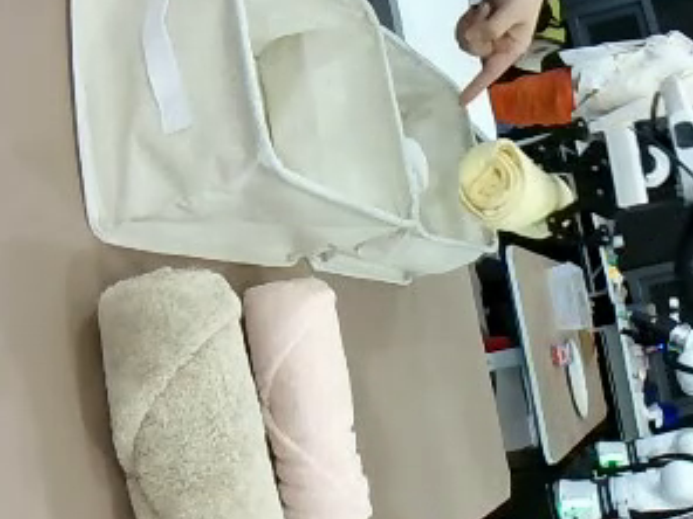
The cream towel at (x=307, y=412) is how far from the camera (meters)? Roughly 0.642 m.
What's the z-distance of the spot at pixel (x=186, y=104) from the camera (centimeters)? Roughly 51.7 cm.
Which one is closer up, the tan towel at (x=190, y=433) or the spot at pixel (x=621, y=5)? The tan towel at (x=190, y=433).
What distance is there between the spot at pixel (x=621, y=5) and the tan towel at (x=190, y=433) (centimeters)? Roughly 422.9 cm.
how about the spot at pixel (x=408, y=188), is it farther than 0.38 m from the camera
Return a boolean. True
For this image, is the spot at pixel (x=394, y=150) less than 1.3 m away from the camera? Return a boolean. True
